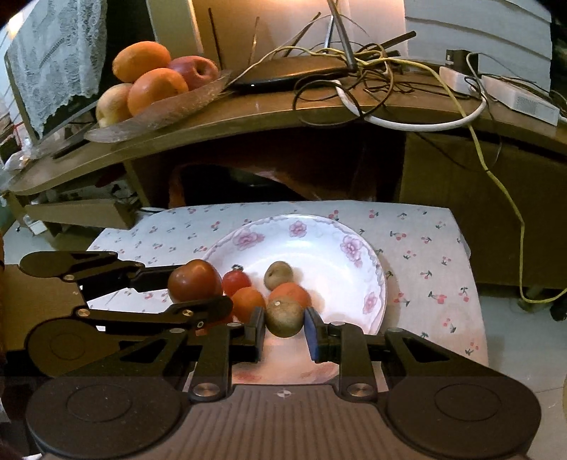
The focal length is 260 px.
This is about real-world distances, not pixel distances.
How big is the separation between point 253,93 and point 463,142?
30.0 cm

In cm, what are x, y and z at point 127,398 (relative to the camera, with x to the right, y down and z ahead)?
(-3.7, 3.5, 4.6)

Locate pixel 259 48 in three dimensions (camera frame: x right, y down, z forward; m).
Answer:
(-0.062, -0.482, 0.494)

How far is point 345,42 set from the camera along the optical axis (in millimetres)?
321

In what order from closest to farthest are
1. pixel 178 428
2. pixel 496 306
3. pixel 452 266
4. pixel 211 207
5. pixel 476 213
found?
pixel 178 428 → pixel 452 266 → pixel 476 213 → pixel 211 207 → pixel 496 306

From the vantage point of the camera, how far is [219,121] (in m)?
0.273

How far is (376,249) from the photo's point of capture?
10.58 inches

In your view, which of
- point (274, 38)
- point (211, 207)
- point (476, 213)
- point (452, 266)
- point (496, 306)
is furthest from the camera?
point (274, 38)

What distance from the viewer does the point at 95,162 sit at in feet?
1.046

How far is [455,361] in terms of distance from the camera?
6.1 centimetres

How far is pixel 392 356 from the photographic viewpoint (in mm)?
76

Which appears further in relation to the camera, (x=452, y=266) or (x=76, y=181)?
(x=76, y=181)

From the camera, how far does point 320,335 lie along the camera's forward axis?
0.102m

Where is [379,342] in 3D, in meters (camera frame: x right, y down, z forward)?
(0.033, 0.034, 0.086)

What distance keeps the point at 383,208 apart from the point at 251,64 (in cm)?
41.3

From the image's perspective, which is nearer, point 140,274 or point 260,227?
point 140,274

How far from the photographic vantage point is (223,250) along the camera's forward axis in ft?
0.904

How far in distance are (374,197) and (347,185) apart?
0.053m

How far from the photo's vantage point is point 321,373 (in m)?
0.171

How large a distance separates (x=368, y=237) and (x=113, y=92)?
1.326 feet

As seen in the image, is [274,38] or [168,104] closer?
[168,104]

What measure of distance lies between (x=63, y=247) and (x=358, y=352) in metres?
1.000

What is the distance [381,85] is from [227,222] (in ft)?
0.920
